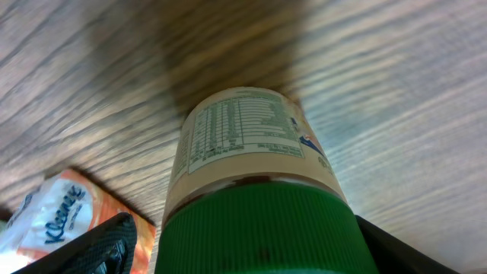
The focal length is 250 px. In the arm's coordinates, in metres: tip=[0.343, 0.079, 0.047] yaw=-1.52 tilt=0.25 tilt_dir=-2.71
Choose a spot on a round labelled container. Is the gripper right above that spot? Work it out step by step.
Round labelled container: at (259, 217)
Where the gripper would land: (232, 140)
Offset right in the picture ≈ 0.003 m
Offset up in the picture ≈ 0.031 m (as if seen from straight overhead; perspective puts the point's pixel below the landing spot)
Picture right, in the arm's axes = (cos(yaw), sin(yaw)) = (cos(-1.52), sin(-1.52)) = (0.051, -0.999)
Picture up, in the arm's axes = (-sin(yaw), cos(yaw)) = (0.999, 0.051)
Move = offset right * picture right + offset up * picture up = 0.003 * (0.051, -0.999) + 0.031 * (0.999, 0.051) = (0.031, -0.001) m
Target = tip + move = (0.343, 0.079) + (0.031, -0.001) = (0.374, 0.078) m
Distance to move = sqrt(0.031^2 + (-0.001)^2) = 0.031 m
Lined up (within 0.02 m)? 0.031 >= 0.02, so no
